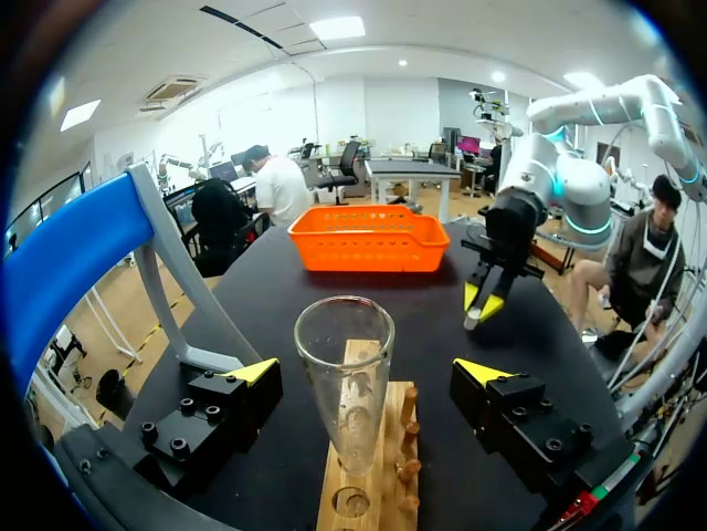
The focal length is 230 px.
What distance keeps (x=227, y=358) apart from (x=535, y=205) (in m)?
0.460

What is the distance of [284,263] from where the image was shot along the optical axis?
1.603ft

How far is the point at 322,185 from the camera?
2642 mm

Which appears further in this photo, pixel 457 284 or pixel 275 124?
pixel 275 124

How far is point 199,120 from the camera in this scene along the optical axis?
12.187 feet

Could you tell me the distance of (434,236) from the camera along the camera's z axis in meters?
0.483

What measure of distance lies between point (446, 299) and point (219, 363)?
1.176ft

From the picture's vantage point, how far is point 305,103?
396.2cm

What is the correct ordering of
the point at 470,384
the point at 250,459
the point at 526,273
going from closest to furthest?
the point at 470,384 → the point at 250,459 → the point at 526,273

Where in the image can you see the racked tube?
(344, 360)

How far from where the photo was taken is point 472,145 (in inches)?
161.11

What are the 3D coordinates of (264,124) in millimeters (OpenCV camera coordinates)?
(-2331, -3546, 4253)

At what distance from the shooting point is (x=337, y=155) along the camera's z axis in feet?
12.398

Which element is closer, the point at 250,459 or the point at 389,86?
the point at 250,459

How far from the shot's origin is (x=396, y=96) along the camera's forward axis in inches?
151.71

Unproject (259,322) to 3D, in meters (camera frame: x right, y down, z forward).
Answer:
(-0.168, 0.072, 0.341)

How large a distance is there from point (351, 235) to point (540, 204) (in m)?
0.311

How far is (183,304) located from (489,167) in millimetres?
5164
